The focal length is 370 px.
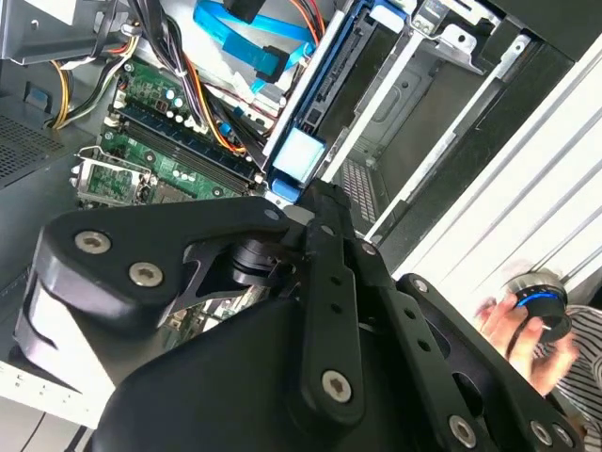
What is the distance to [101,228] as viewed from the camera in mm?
77

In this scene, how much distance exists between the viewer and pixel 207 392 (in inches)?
2.44

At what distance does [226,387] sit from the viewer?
0.211 ft

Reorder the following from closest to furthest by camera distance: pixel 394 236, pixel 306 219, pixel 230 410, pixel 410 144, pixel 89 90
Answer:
pixel 230 410 → pixel 306 219 → pixel 394 236 → pixel 410 144 → pixel 89 90

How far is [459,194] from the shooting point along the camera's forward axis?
0.200 meters

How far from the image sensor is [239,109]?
0.988 feet

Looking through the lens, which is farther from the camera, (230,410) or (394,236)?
(394,236)

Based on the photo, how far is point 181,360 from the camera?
6.5 cm

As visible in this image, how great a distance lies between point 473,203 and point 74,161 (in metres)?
0.402

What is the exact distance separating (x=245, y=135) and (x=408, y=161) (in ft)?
0.421

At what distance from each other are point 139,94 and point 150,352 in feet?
1.081

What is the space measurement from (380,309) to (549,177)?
35.8 cm

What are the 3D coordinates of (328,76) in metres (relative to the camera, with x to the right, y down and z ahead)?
(0.016, -0.078, 0.199)

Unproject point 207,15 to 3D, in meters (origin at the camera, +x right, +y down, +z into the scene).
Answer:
(-0.041, -0.092, 0.164)

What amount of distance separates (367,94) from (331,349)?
0.531 feet

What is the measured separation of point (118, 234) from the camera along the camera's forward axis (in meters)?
0.078

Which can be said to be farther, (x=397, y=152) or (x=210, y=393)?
(x=397, y=152)

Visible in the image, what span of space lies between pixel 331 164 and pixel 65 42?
0.192 metres

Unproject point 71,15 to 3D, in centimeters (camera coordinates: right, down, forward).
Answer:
(-11.2, -10.2, 18.1)

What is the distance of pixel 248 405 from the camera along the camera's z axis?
0.063m

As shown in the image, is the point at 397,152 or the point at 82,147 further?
the point at 82,147

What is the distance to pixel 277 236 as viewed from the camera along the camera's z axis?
0.371ft

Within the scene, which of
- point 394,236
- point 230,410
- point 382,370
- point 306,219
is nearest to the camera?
point 230,410
